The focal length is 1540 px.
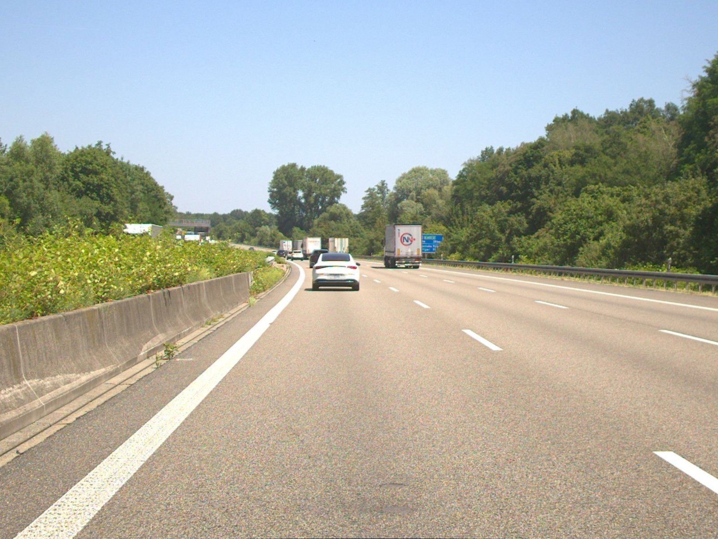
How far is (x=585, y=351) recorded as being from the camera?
2368cm

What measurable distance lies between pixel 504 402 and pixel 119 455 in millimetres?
5152

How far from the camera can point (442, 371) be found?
19684 millimetres

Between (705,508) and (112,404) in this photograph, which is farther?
(112,404)

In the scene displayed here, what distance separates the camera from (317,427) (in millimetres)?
13409

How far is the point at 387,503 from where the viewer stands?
9.38 meters

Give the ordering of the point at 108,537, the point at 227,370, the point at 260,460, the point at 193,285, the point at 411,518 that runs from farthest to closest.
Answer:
the point at 193,285, the point at 227,370, the point at 260,460, the point at 411,518, the point at 108,537

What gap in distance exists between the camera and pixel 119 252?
75.2 ft

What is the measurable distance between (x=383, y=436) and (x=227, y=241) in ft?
92.0

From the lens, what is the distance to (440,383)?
17843 millimetres

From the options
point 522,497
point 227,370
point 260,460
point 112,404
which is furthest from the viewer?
point 227,370

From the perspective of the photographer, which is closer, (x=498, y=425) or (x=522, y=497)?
(x=522, y=497)

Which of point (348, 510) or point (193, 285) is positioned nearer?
point (348, 510)

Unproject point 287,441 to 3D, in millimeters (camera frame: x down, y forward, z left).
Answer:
(1373, 12345, 576)

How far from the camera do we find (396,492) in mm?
9752

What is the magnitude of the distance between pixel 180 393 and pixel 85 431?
3.52 m

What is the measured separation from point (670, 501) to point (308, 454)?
3.14 m

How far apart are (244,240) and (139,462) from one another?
3794 cm

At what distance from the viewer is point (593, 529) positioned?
27.9 ft

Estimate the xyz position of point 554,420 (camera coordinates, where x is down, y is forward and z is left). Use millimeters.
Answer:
(1362, 13951, -1772)

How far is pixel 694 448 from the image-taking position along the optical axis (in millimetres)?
11923

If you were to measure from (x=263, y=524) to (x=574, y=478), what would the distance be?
108 inches

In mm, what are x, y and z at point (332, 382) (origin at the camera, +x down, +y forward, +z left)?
(1308, 17983, 313)
